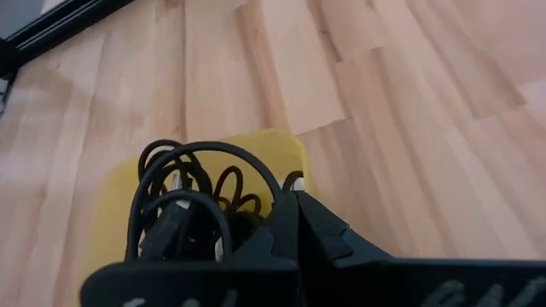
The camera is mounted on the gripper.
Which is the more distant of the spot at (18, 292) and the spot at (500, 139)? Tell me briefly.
The spot at (18, 292), by depth.
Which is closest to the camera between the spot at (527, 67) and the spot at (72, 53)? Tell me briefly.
The spot at (527, 67) is closer.
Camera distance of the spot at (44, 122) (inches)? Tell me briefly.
The camera is 14.1 inches from the spot at (44, 122).
